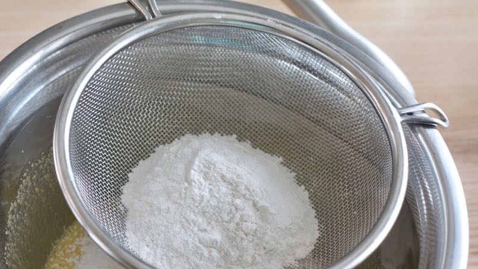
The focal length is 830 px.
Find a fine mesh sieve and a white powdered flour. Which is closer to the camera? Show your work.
Fine mesh sieve: pixel (243, 108), depth: about 52.7 cm
White powdered flour: pixel (218, 211), depth: about 46.4 cm
Comparison: 46.4 < 52.7
Answer: white powdered flour
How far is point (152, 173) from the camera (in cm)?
48.9
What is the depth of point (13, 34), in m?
0.57
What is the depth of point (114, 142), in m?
0.50
